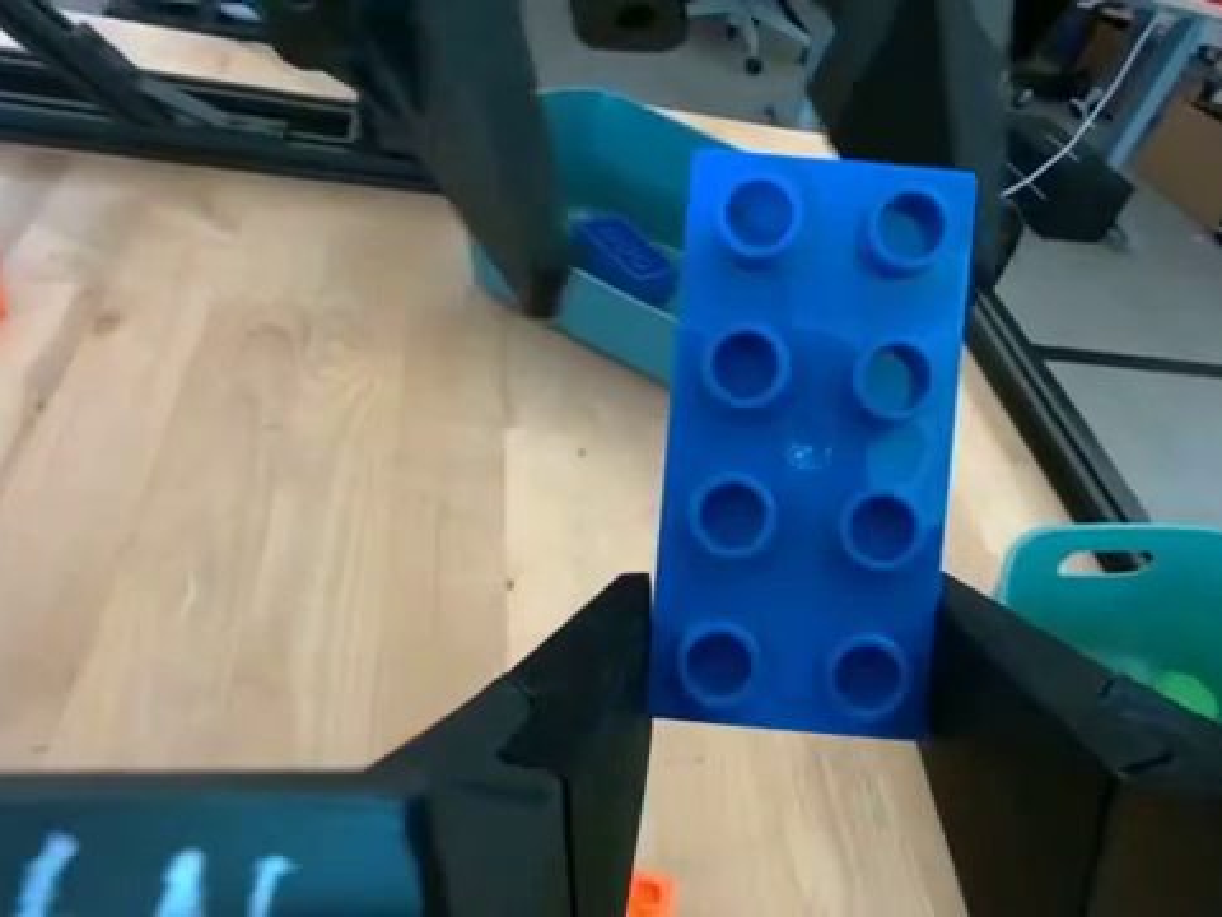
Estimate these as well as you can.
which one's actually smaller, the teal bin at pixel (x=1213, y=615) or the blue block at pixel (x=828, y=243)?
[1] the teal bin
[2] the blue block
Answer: 2
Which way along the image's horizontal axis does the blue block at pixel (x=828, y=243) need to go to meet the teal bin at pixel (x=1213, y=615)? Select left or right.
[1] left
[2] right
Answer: 2
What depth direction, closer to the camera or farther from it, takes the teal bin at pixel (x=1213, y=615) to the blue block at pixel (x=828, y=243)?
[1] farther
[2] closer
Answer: 2
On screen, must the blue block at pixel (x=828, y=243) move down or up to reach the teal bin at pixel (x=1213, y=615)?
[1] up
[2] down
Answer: 2
